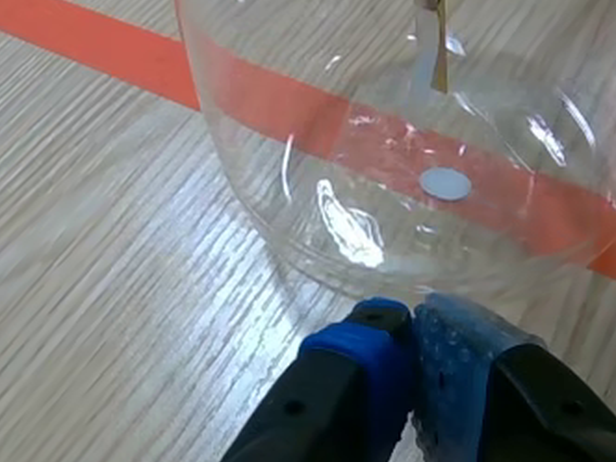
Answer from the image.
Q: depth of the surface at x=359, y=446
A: 4.0 inches
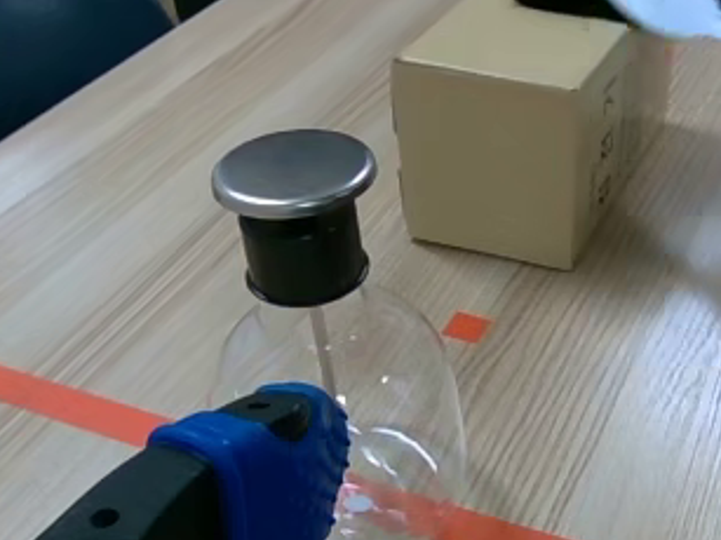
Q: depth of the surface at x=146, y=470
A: 4.1 inches
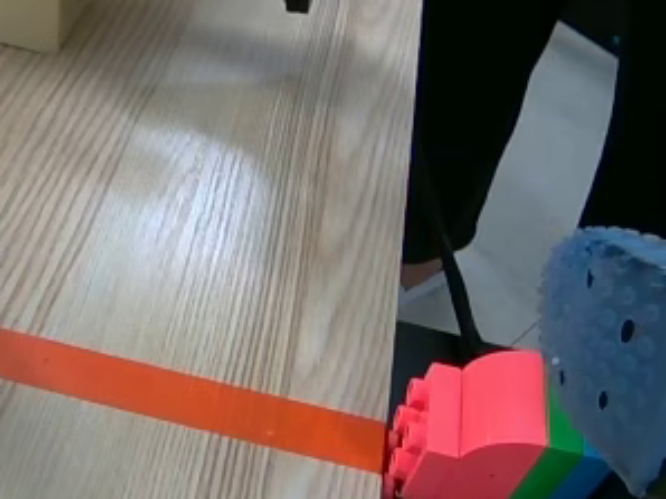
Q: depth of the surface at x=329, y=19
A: 18.7 inches
